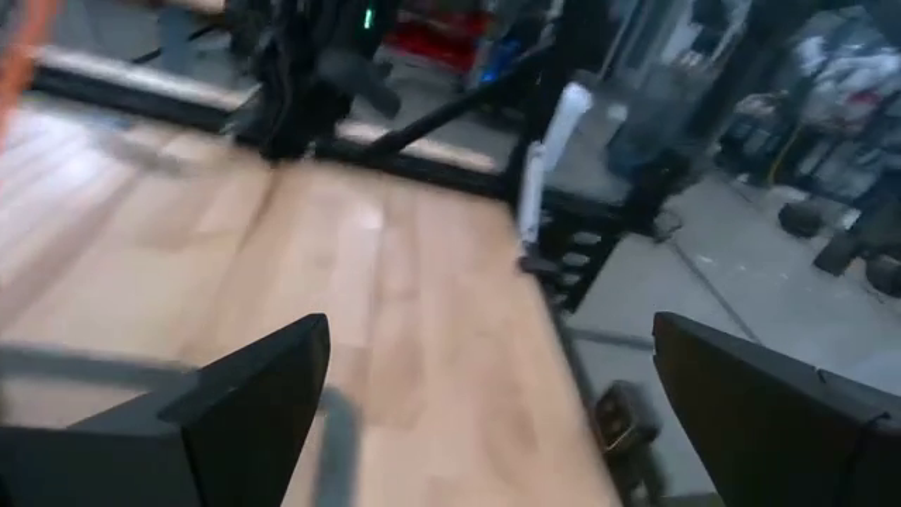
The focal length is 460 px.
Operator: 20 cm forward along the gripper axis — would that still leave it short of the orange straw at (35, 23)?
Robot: no
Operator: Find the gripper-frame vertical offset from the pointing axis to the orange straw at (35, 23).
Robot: up by 8.1 cm
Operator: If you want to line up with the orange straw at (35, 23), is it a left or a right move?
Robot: left
